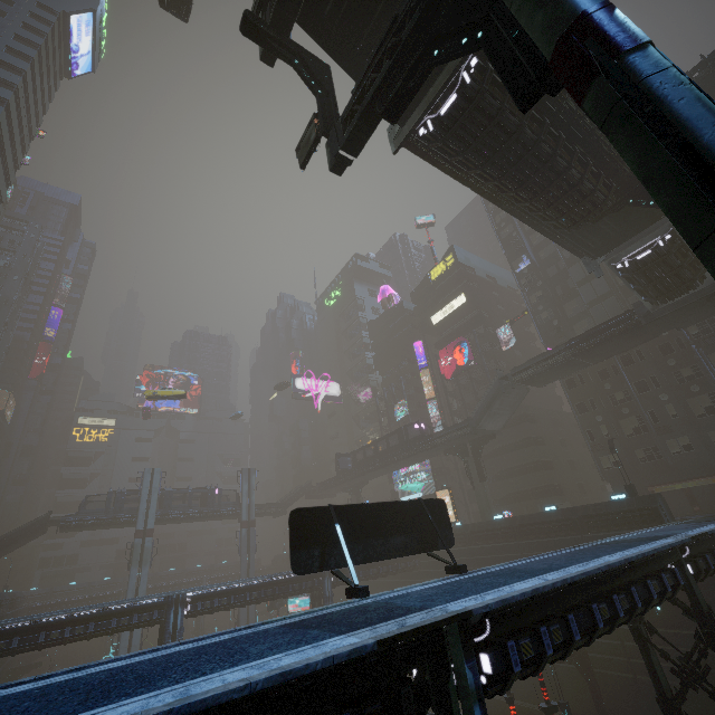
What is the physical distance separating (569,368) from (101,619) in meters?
44.3

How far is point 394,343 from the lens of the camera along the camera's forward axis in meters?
70.6

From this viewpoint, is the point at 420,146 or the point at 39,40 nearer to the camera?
the point at 420,146

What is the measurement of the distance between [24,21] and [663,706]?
8075 centimetres

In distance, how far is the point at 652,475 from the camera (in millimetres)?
34750

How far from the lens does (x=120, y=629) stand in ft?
86.1

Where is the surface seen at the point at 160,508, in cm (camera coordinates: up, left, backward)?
(-2342, 3051, -5531)

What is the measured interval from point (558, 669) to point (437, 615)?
32.7m

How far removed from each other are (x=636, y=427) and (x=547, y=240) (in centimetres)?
2558

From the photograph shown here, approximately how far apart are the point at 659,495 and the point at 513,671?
27121mm

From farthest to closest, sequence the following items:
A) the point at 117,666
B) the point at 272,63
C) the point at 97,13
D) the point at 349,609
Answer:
the point at 97,13, the point at 272,63, the point at 349,609, the point at 117,666

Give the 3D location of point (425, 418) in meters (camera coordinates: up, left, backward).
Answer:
(-10.90, -12.10, -64.00)

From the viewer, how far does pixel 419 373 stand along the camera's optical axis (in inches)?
2709

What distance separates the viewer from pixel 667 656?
14.2 metres

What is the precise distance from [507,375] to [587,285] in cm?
1569

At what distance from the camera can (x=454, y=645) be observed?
7.59 metres

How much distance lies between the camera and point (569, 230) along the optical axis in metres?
21.0

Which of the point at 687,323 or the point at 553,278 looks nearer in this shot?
the point at 687,323

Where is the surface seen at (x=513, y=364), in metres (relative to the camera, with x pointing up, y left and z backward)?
(-1.10, -23.57, -54.06)

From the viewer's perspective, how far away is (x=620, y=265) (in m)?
25.0

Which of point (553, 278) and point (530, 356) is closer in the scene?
point (553, 278)

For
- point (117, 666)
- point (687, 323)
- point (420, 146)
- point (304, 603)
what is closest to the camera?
point (117, 666)

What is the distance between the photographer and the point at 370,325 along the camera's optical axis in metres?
78.9
